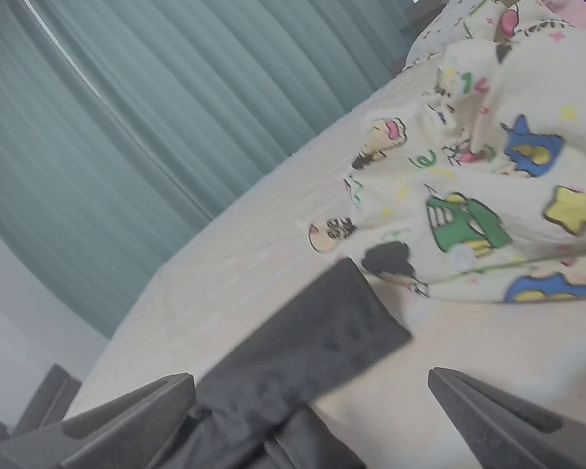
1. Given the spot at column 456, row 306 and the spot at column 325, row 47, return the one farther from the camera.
The spot at column 325, row 47
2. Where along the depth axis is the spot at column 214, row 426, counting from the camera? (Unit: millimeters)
143 millimetres
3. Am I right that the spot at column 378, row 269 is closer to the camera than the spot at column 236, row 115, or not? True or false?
True
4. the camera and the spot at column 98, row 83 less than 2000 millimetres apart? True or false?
True
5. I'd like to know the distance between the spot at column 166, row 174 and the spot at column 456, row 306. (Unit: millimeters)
1580 millimetres
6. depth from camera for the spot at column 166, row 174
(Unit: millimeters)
1408 millimetres
